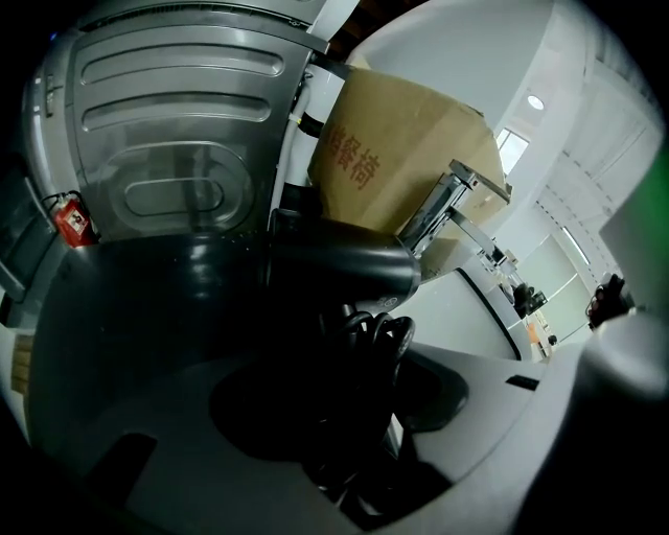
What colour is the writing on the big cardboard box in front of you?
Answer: Red
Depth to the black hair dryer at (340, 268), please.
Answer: 10 centimetres.
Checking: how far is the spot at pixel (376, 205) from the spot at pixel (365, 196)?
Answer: 4 centimetres.
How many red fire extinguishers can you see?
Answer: One
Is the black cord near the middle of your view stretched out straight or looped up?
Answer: The black cord is looped up in a bundle.
